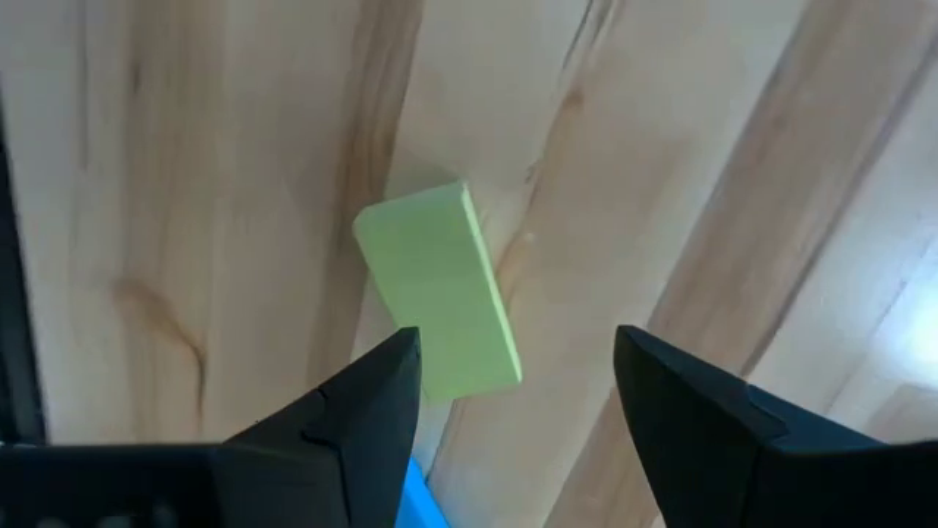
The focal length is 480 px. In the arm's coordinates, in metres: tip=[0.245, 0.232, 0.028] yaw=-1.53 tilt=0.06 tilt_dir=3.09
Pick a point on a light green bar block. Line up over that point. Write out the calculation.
Light green bar block: pixel (438, 286)
Spot straight below the gripper: (515, 281)
Gap right in the image ~ -0.022 m
Gap up in the image ~ 0.006 m
Image right, in the arm's axes = (cos(yaw), sin(yaw)) = (cos(-1.53), sin(-1.53)) = (0.041, -0.999)
Image up, in the arm's axes = (-sin(yaw), cos(yaw)) = (0.999, 0.041)
Move = gap right * image right + gap up * image up = -0.022 * (0.041, -0.999) + 0.006 * (0.999, 0.041) = (0.005, 0.022) m
Target = tip + move = (0.245, 0.232) + (0.005, 0.022) = (0.250, 0.254) m
Length of the move = sqrt(0.005**2 + 0.022**2) = 0.023 m
Lined up already (within 0.02 m)? 0.023 >= 0.02, so no
